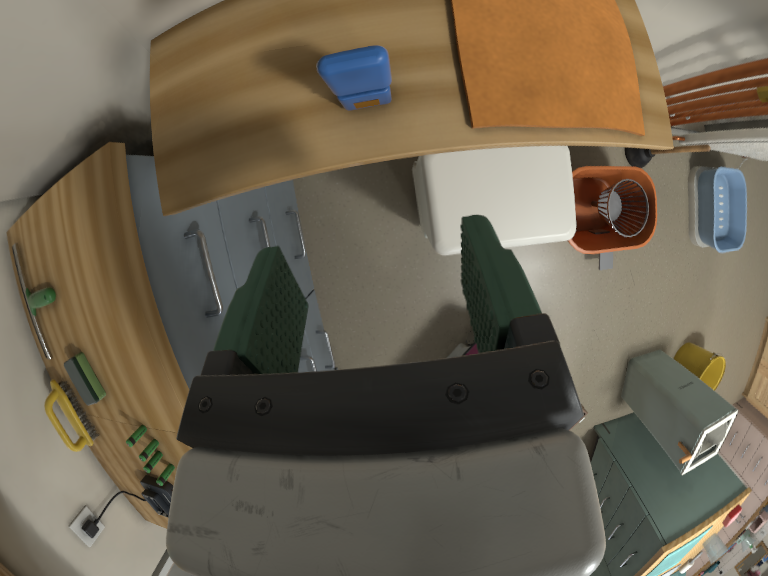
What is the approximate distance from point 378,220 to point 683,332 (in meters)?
1.731

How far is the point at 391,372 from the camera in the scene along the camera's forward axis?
67 mm

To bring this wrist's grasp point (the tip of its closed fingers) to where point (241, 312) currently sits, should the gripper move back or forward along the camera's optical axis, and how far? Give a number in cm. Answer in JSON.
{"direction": "back", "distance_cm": 3.4}

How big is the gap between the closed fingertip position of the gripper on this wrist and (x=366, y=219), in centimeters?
102.0

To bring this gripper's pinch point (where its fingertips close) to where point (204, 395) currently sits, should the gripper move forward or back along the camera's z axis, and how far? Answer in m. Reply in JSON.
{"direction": "back", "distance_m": 0.062}

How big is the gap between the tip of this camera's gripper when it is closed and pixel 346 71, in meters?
0.109

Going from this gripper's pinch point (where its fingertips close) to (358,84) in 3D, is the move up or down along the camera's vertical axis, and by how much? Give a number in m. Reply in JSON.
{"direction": "up", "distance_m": 0.114}

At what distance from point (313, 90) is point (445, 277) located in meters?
1.006

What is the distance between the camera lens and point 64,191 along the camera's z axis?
28.0 cm

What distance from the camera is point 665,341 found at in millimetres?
1179

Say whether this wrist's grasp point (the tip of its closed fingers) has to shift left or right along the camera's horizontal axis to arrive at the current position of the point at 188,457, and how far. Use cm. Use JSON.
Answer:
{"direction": "left", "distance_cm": 4.3}

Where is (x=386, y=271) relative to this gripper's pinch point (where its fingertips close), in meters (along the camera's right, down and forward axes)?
(0.013, -0.052, 1.042)

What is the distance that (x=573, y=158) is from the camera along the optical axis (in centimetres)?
99.1

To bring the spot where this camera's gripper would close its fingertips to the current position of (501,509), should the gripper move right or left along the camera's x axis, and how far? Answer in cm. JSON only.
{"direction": "right", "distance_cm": 2.4}

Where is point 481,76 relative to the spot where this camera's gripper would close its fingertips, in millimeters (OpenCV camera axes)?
(76, -148, 60)

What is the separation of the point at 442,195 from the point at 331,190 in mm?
636

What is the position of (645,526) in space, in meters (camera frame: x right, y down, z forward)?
(1.095, 0.999, 0.710)

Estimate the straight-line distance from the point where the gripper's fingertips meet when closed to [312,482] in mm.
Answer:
93

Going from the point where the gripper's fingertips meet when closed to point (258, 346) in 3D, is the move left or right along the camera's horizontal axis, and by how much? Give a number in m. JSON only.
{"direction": "left", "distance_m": 0.036}

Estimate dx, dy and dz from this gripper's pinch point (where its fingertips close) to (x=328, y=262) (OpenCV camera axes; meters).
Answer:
(-0.207, -0.087, 1.046)
